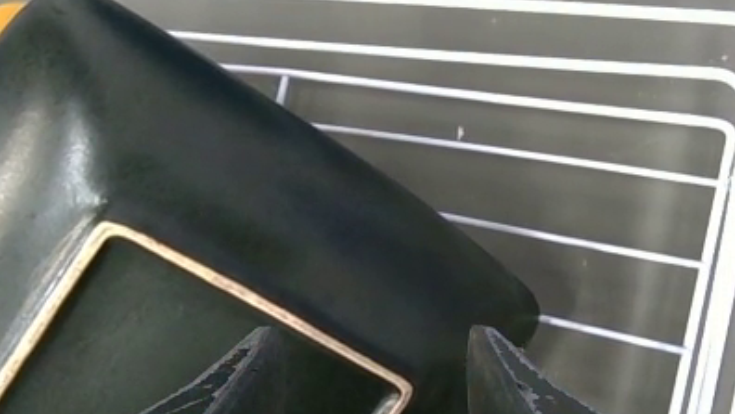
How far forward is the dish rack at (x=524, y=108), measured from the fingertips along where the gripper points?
Approximately 15.9cm
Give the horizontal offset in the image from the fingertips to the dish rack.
5.9cm right
